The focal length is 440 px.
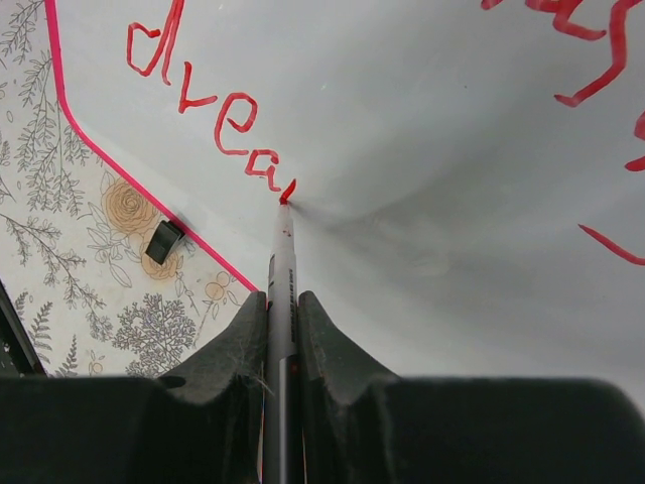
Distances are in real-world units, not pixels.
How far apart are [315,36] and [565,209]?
0.288 feet

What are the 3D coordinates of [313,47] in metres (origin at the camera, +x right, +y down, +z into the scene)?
(-0.003, -0.060, 0.136)

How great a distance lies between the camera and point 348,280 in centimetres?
20.0

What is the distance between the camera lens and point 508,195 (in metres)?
0.133

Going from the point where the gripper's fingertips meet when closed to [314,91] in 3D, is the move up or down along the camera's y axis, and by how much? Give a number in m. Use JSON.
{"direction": "up", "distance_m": 0.070}

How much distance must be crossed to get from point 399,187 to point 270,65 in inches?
2.40

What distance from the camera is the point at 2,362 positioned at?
0.291 metres

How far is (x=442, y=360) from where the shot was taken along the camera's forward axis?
0.200 m

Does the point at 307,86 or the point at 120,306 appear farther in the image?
the point at 120,306

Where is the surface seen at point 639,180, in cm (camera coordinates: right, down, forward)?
(7.7, -1.5, 11.2)

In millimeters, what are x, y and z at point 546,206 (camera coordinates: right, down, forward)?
(63, -10, 129)

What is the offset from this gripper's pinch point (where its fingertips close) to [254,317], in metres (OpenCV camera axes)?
(-0.005, 0.000, -0.032)

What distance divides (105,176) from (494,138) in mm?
249

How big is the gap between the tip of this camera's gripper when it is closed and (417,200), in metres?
0.057

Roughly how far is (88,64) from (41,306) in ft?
0.582

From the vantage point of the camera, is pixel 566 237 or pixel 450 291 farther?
pixel 450 291

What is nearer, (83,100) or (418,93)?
(418,93)

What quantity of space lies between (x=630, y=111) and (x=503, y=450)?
0.336ft

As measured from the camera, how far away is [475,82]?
0.118m

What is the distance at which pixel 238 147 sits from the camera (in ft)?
0.607

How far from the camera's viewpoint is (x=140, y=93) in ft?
0.644

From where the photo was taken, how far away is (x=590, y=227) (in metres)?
0.126

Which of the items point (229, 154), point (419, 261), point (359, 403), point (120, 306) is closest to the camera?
point (359, 403)

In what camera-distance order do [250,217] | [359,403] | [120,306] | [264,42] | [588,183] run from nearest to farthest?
[359,403]
[588,183]
[264,42]
[250,217]
[120,306]

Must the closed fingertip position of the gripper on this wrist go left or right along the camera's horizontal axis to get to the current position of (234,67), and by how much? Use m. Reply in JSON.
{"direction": "left", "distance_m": 0.019}

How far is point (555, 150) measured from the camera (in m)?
0.118

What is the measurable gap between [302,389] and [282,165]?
0.104m
